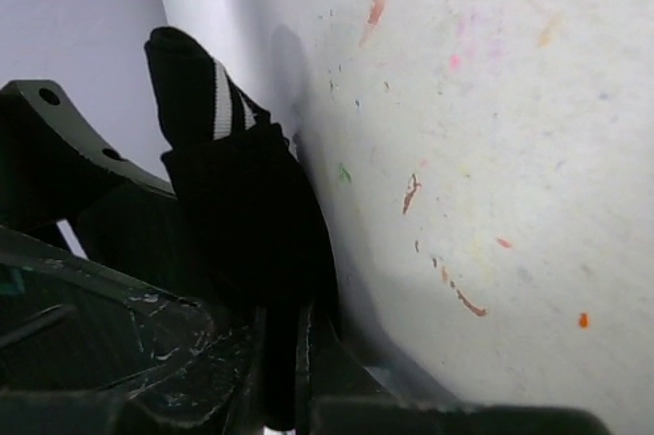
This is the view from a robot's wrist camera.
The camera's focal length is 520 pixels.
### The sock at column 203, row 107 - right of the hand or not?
Nope.

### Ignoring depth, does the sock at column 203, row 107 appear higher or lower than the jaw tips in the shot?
Higher.

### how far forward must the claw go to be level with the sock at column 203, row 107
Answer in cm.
2.2

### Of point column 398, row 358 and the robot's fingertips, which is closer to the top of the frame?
The robot's fingertips.

